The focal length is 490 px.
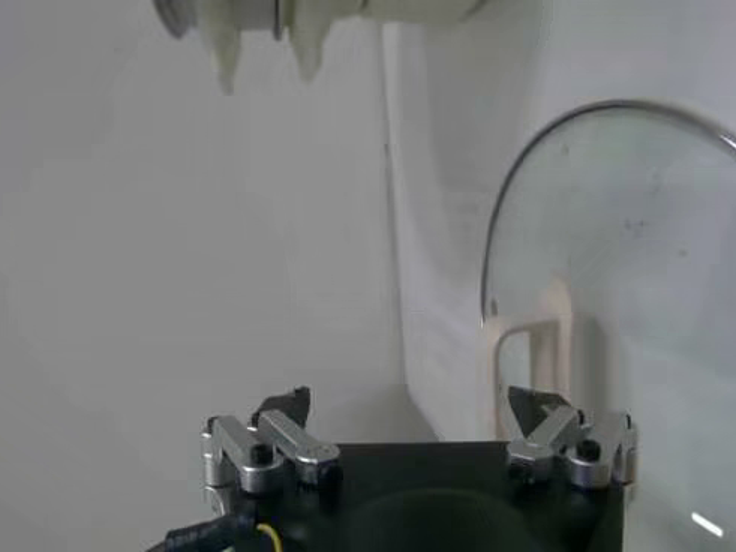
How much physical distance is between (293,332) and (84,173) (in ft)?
1.07

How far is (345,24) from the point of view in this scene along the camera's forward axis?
632 mm

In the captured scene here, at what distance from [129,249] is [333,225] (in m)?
0.26

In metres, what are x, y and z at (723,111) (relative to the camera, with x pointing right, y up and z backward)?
(0.136, 0.063, -0.183)

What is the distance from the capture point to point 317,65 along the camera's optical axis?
1.074 feet

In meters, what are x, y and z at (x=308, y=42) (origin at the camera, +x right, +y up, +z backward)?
(-0.038, 0.148, -0.315)

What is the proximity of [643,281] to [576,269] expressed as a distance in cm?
5.2

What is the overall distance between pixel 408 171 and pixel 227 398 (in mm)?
394

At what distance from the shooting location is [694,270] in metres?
0.20

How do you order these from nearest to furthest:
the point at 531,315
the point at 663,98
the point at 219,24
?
the point at 663,98, the point at 219,24, the point at 531,315

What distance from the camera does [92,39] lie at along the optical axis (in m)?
0.58

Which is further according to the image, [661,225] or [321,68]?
[321,68]

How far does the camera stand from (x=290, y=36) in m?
0.34

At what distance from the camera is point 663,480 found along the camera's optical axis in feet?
0.76

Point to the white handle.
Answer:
(535, 344)

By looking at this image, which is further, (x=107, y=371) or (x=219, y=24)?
(x=107, y=371)

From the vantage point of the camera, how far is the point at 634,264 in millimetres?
233

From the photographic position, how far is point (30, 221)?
60.3 cm
